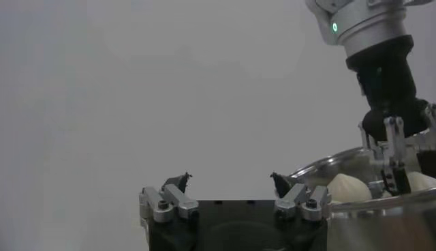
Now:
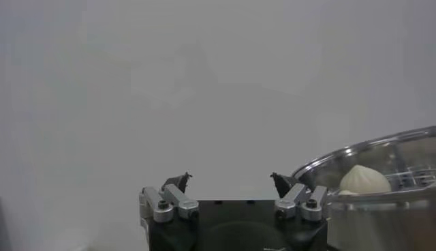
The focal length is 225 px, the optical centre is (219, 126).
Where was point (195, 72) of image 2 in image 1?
[184, 84]
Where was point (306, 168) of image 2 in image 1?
[293, 176]
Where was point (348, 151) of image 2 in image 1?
[331, 161]
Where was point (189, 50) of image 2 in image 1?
[178, 62]
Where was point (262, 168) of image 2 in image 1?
[250, 177]
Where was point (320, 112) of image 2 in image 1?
[305, 122]
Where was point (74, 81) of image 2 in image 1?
[62, 92]
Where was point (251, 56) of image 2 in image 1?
[239, 69]
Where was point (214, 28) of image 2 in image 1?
[203, 42]
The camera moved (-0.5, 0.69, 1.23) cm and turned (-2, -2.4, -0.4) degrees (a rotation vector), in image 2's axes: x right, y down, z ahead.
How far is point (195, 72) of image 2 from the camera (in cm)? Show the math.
Same point in image 1: (184, 84)
Lens distortion: small
With the camera's turn undone = (184, 84) rotated by (2, 2.4, 0.4) degrees = (194, 76)
Shift in y = 76 - 72 = 4 px, too small to triangulate
Estimated depth ≈ 66.9 cm
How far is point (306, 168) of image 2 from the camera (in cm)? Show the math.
Same point in image 1: (293, 176)
Lens distortion: small
With the camera's turn undone = (293, 176) rotated by (2, 2.4, 0.4) degrees = (303, 169)
Shift in x = 303 - 306 = -3 px, too small to triangulate
Estimated depth ≈ 41.5 cm
